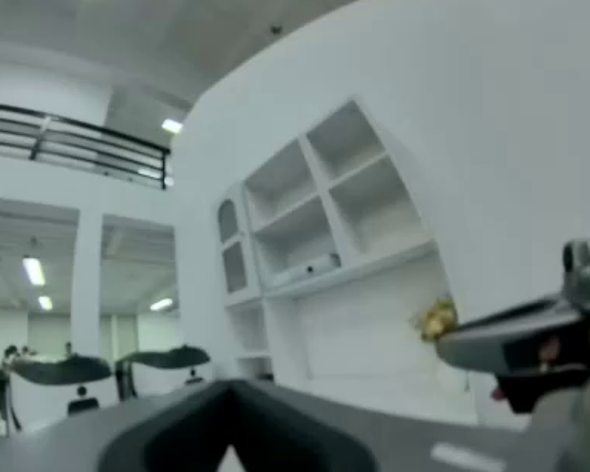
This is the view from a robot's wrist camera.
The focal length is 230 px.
Hey, which is nearer the camera, the spot at 96,139 or the spot at 63,265? spot at 96,139
For my depth test, please say which of the spot at 337,242 and the spot at 348,314 is the farther object. spot at 348,314
Tell me how far it is between the spot at 63,265 and the spot at 96,139. Answer in cm. 207.9
Along the viewing direction, how far away is the spot at 128,239? Answer in cm. 251.7
Compute the depth of the spot at 377,315 in camera coordinates. Answer in cm. 94.4
How far apart, point to point, are the spot at 128,239 and the spot at 377,315? Answer in cm. 298.2
Need depth of the spot at 397,113 from the camera. Answer in cm. 102.1
